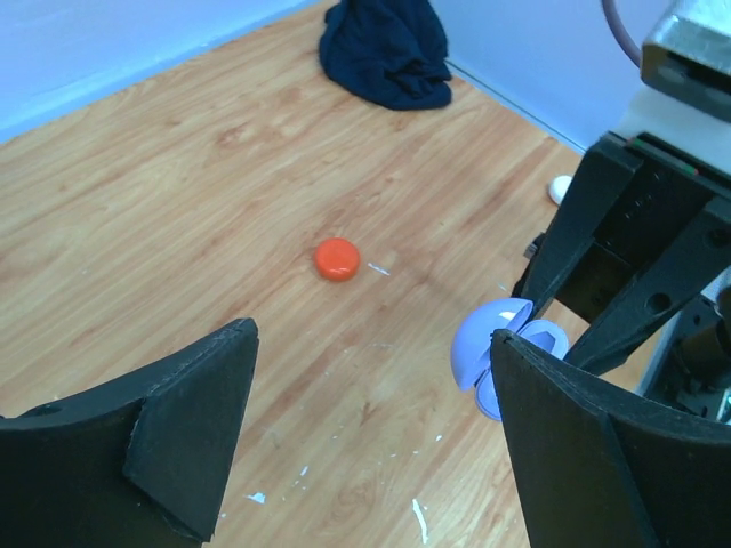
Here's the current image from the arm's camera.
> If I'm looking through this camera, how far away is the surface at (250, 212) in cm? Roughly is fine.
51
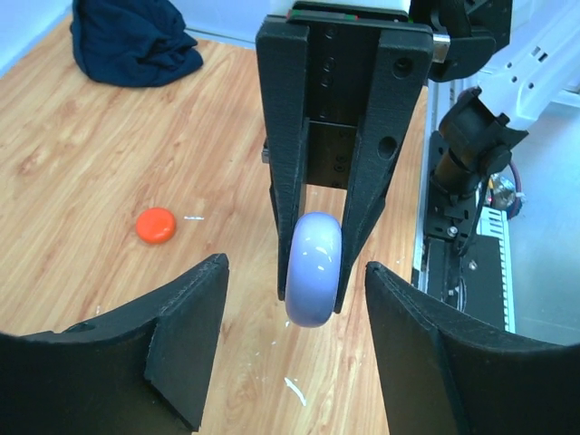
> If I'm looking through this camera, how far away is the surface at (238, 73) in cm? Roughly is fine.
63
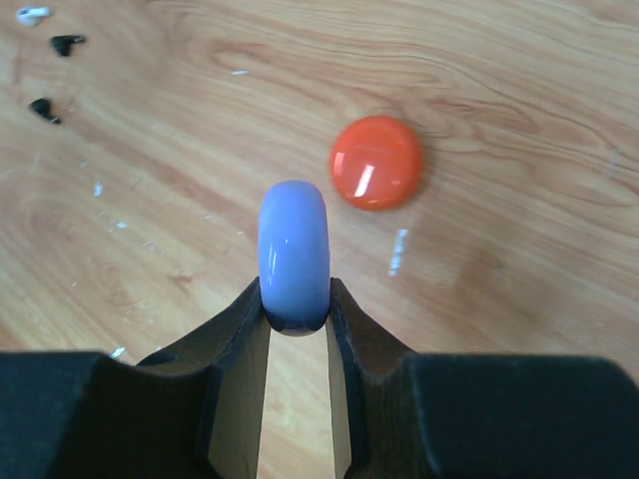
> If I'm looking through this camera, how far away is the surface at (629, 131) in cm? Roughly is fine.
16
